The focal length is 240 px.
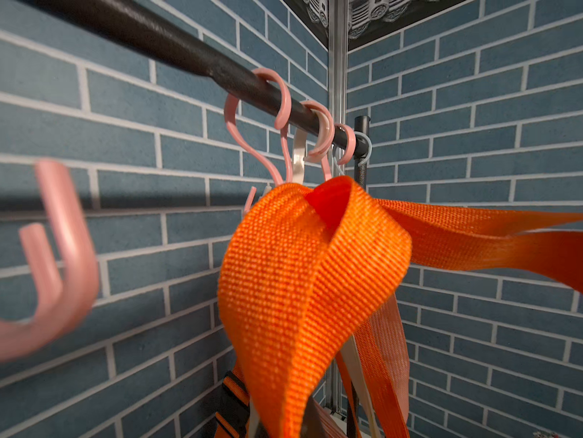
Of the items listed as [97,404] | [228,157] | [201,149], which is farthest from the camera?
[228,157]

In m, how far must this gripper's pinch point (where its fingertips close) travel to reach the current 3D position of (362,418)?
0.45

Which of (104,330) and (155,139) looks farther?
(155,139)

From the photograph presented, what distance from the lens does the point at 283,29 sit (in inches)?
17.76

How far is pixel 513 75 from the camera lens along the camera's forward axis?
0.43 metres

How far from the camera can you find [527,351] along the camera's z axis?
43.5cm

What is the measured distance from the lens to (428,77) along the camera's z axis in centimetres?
50.7

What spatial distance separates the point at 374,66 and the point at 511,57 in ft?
0.78

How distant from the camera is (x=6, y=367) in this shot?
18.6 cm

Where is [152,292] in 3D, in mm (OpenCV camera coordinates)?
(-162, 81, 278)

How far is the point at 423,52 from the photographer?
51.0 centimetres

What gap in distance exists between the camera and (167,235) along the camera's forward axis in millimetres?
291

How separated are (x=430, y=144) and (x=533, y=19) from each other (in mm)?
210

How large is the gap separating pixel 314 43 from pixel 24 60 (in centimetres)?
48.4

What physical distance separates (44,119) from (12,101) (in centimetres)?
1.9

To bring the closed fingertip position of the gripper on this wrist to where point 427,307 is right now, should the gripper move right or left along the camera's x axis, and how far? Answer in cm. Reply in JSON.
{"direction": "right", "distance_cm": 29.7}

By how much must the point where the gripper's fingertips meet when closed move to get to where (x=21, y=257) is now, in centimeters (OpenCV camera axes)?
(-21.9, -2.7, 10.2)

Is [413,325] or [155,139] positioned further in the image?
[413,325]

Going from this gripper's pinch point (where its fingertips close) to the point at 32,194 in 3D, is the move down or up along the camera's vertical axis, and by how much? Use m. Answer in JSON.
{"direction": "up", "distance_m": 0.075}

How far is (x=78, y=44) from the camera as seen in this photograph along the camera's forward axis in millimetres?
222

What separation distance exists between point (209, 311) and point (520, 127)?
0.58 meters

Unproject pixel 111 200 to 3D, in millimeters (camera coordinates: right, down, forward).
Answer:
(-181, -17, 245)

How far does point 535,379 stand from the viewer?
16.89 inches

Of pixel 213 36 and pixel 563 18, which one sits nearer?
pixel 213 36

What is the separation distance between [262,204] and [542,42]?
22.68 inches

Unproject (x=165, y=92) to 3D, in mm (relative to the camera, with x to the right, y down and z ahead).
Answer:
(-143, -133, 284)

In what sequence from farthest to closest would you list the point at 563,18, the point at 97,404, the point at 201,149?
the point at 563,18, the point at 201,149, the point at 97,404
